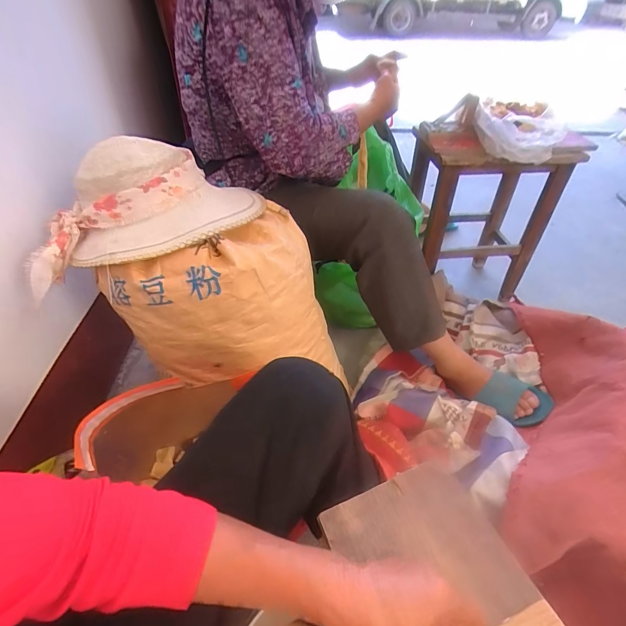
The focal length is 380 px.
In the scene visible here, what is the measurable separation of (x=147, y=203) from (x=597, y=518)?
2.484 ft

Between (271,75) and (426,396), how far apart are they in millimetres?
620

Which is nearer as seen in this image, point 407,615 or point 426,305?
point 407,615

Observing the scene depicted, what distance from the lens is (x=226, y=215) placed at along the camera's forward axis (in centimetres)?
54.6

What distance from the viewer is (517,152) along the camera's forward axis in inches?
31.34

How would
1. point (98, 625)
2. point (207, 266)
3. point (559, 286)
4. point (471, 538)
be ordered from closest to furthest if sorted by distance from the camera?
point (98, 625) → point (471, 538) → point (207, 266) → point (559, 286)

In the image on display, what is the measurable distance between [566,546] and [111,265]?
73.4 cm

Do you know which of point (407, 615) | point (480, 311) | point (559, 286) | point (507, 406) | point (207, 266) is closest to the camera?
point (407, 615)

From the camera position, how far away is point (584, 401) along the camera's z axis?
2.169 feet

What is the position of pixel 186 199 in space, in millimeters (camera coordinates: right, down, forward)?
(-184, -166, 554)

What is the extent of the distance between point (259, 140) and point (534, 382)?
71.6cm

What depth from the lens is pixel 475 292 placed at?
1257 millimetres

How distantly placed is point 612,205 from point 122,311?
1.82 metres

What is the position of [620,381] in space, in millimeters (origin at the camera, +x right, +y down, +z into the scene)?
(512, 114, 635)

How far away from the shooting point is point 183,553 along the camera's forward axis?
0.28 m

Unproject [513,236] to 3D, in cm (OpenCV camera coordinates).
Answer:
(60.9, -23.1, 116.0)

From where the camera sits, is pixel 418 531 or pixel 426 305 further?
pixel 426 305

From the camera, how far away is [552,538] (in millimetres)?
538

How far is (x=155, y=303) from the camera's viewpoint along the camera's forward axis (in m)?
0.52

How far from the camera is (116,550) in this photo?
0.28 meters

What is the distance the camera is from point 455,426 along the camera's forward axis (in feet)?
2.21

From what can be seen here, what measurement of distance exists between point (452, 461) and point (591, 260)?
1008 mm

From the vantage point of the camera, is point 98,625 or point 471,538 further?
point 471,538
